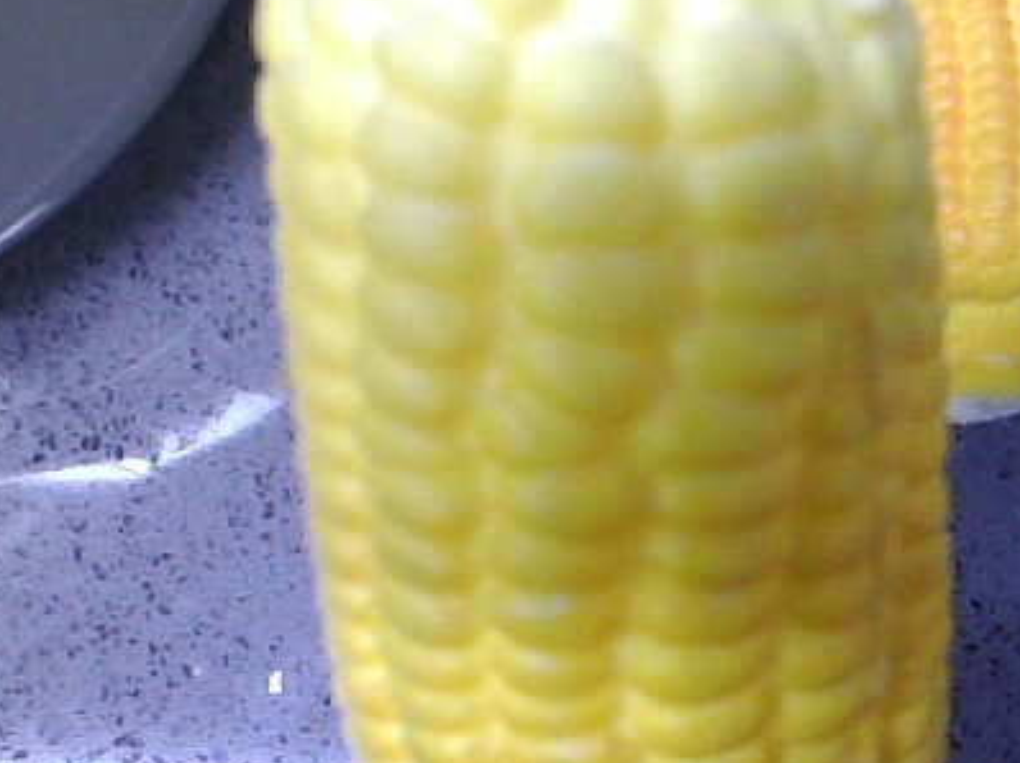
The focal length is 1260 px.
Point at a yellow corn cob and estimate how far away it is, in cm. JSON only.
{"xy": [608, 224], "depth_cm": 6.5}
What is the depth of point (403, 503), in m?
0.07
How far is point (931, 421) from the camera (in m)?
0.08
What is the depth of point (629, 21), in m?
0.06
